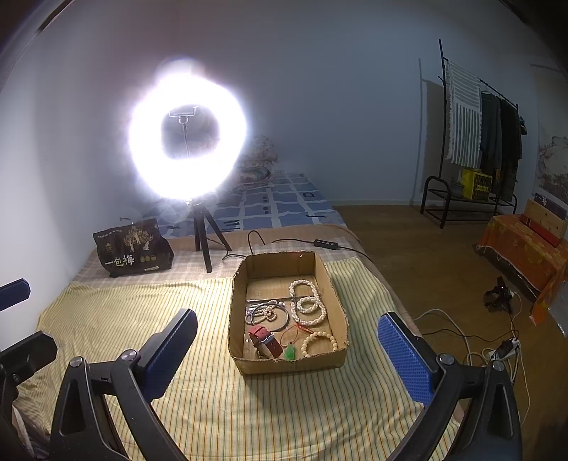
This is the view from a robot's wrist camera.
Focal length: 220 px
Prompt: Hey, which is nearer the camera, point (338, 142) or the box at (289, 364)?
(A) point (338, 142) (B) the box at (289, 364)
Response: B

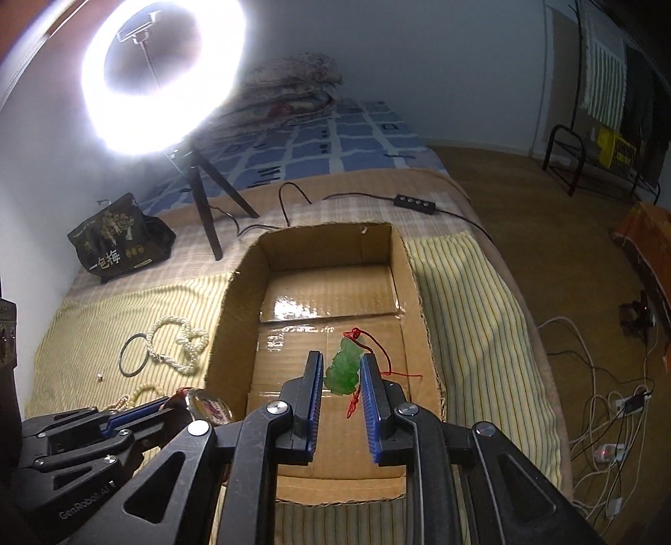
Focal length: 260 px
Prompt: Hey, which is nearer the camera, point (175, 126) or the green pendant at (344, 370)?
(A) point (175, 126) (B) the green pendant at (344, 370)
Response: B

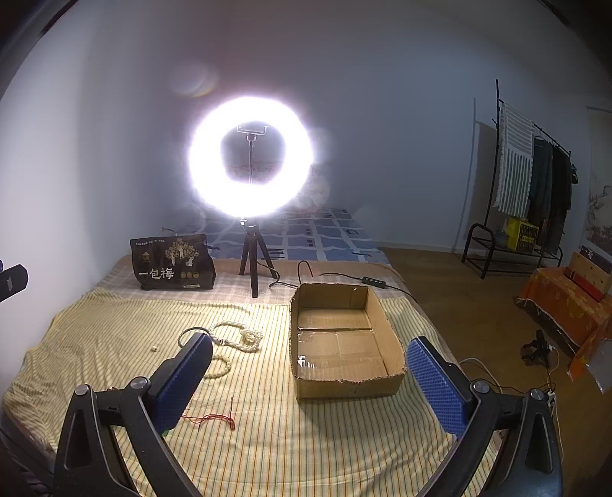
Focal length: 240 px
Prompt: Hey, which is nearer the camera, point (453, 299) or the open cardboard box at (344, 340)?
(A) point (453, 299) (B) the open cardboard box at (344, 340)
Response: B

